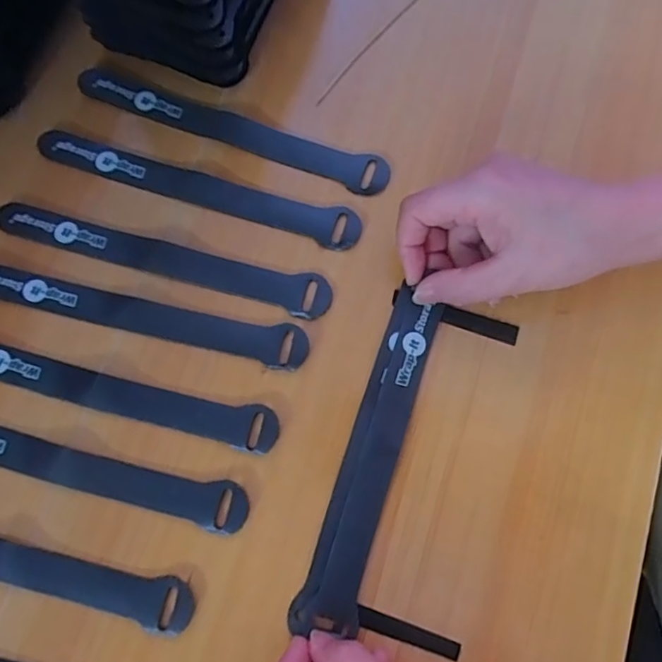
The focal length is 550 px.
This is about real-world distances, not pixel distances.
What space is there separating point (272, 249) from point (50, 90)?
0.192 meters

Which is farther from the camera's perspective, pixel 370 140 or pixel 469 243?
pixel 370 140

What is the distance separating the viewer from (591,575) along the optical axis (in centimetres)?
27.3

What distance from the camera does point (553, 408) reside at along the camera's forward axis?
29.8cm

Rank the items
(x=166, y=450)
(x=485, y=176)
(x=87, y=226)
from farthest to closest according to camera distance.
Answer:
(x=87, y=226) > (x=166, y=450) > (x=485, y=176)

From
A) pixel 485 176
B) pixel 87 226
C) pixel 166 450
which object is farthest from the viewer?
pixel 87 226

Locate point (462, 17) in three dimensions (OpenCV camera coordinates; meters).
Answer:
(0.087, -0.207, 0.362)

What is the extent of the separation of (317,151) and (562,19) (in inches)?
7.69

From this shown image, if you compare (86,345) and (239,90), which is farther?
(239,90)

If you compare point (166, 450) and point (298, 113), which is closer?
point (166, 450)

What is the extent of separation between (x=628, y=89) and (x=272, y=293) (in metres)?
0.267

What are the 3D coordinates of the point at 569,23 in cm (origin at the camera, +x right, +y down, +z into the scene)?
(16.0, -20.7, 37.0)

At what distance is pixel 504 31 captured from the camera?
36.0 cm

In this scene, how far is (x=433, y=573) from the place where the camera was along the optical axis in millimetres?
275

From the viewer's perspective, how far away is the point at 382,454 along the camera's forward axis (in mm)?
291

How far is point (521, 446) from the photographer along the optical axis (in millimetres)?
293

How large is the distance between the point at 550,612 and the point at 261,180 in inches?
11.09

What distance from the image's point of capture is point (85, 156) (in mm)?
347

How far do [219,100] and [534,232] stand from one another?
21.8cm

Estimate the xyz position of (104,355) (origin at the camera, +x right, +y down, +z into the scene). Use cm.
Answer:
(-12.8, 1.4, 31.1)

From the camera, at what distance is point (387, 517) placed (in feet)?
0.930

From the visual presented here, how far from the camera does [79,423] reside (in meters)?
0.303

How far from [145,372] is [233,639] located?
14.5 cm
